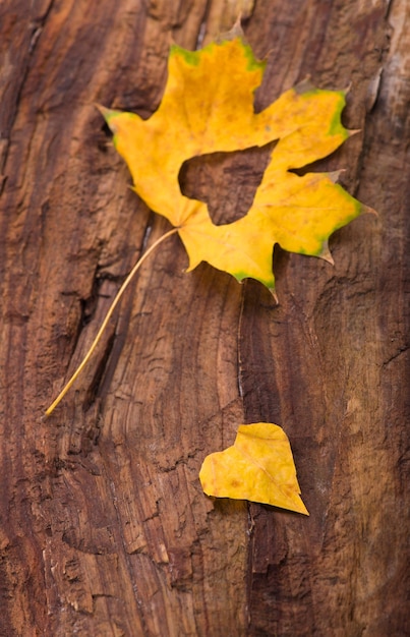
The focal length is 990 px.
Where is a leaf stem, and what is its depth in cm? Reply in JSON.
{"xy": [107, 320], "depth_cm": 43.1}
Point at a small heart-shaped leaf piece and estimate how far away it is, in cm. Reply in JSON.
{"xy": [254, 469], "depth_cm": 39.3}
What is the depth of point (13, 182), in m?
0.463
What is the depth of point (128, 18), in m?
0.500
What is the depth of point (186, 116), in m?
0.456
